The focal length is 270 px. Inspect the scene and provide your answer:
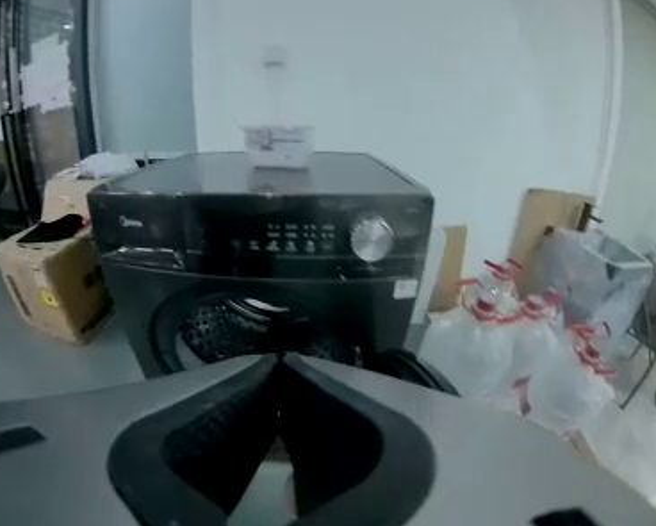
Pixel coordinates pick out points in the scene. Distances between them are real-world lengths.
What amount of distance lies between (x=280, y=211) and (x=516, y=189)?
4.834 feet

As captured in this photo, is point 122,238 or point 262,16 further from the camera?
point 262,16

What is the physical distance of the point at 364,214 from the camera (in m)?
0.386

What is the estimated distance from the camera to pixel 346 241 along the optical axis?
1.315 ft

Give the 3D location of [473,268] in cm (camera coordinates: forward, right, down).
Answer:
(153.7, 86.1, 4.6)

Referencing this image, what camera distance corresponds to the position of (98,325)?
106.7 cm

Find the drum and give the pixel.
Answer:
(216, 328)

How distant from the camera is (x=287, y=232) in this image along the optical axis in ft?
1.261

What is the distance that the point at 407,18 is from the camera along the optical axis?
0.873 m

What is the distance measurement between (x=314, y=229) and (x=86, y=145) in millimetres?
1905

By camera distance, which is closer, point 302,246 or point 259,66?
point 302,246

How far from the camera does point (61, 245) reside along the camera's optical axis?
2.729ft

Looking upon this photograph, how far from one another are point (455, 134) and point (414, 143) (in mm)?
212

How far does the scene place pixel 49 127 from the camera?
1150 millimetres

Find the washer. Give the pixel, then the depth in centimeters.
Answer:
[270, 241], 38.9 centimeters

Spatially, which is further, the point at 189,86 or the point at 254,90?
the point at 189,86

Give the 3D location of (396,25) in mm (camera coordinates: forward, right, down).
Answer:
(889, 333, -996)

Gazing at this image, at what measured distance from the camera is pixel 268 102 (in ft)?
3.397

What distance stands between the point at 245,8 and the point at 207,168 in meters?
0.933
